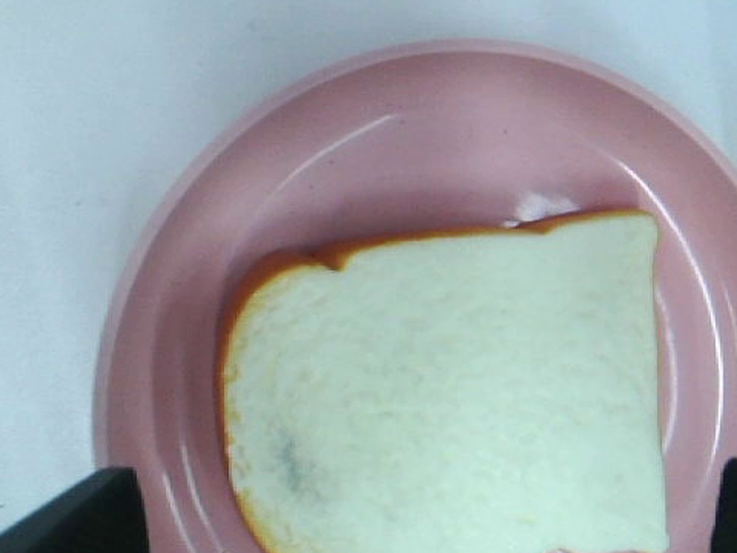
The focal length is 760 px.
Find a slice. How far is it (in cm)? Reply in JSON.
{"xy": [441, 394], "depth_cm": 21.3}
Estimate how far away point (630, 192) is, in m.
0.24
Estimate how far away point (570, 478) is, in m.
0.23
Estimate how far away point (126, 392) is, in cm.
19.4
